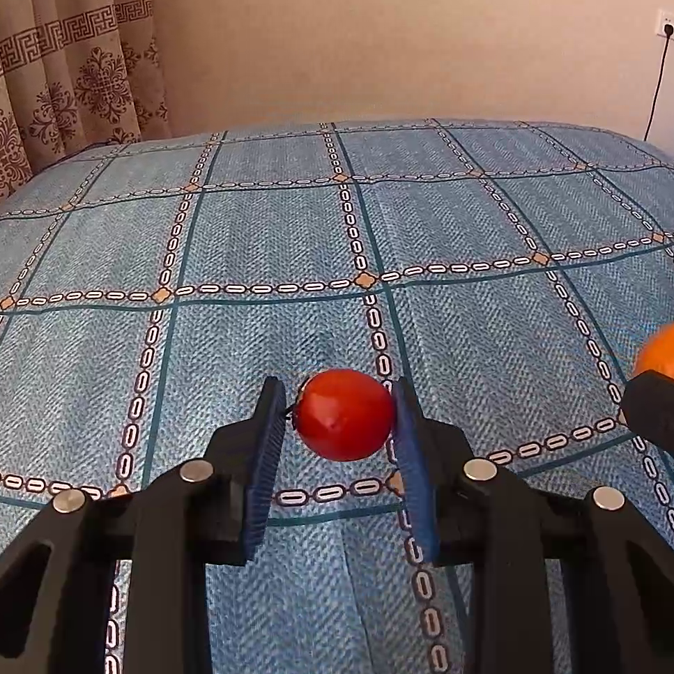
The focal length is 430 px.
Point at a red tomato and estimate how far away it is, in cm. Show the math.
Position in the image: (341, 412)
Opposite edges: (299, 396), (388, 434)
Size in the image = √((388 - 299)² + (434 - 396)²) = 97 px
Real size ≈ 2.6 cm
Depth = focal length × real size / size in the image = 430 × 2.6 / 97 = 11.5 cm
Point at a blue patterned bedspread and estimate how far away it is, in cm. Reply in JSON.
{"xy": [116, 315], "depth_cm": 24.0}
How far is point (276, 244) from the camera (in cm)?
29.3
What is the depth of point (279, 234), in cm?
30.2
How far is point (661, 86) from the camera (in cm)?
101.1
